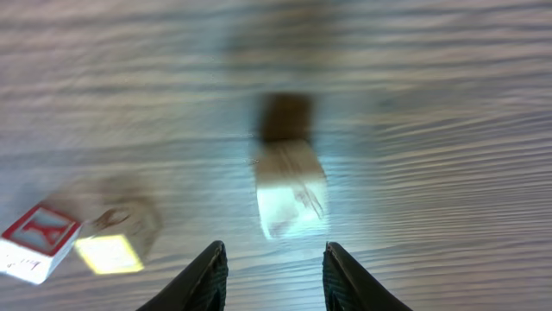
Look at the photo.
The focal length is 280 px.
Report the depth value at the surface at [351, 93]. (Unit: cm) 13.4 centimetres
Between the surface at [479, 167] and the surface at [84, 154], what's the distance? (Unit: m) 0.222 metres
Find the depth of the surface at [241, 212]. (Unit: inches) 7.0 inches
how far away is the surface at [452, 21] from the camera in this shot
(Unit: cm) 11.6 centimetres
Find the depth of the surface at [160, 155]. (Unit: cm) 15.7 centimetres
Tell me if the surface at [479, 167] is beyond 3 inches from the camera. Yes
